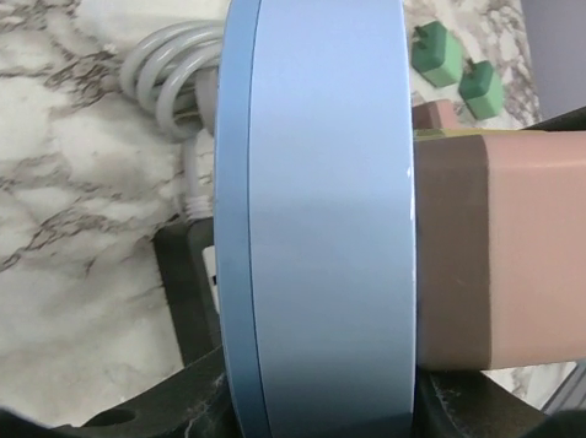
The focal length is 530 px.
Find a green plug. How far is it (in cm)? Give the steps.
Location: (437, 61)
Edges: (437, 21), (437, 86)
Size in the image = 86 − 21 = 65 px
Actual size ≈ 5.6 cm
Depth = focal length × actual size ÷ size in the image = 530 × 5.6 ÷ 65 = 45.7 cm
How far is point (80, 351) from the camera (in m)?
0.241
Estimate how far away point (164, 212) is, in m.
0.279
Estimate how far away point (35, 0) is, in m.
0.240
